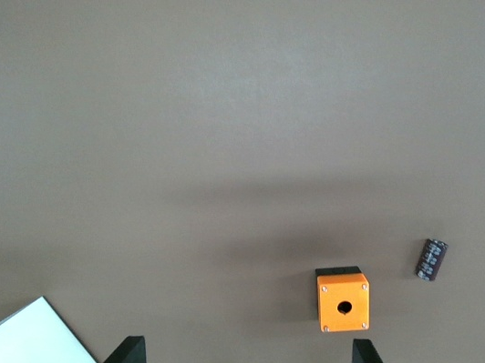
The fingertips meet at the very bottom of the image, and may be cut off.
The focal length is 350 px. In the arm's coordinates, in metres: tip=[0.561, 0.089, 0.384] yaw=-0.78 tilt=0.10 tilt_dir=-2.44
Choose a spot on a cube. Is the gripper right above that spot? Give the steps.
Cube: at (344, 305)
Where the gripper would land: (268, 203)
Offset right in the picture ≈ 0.112 m
Offset up in the picture ≈ -0.152 m
Picture right, in the arm's axes = (cos(yaw), sin(yaw)) = (cos(-0.78), sin(-0.78)) = (0.711, -0.703)
Picture up, in the arm's axes = (-sin(yaw), cos(yaw)) = (0.703, 0.711)
Move = offset right · picture right + offset up · picture up = 0.112 · (0.711, -0.703) + (-0.152) · (0.703, 0.711) = (-0.027, -0.187) m
Goal = tip + move = (0.561, 0.089) + (-0.027, -0.187) = (0.534, -0.098) m
Length of the move = √((-0.027)² + (-0.187)²) = 0.189 m
Lined up (within 0.02 m)? 0.189 ≥ 0.02, so no
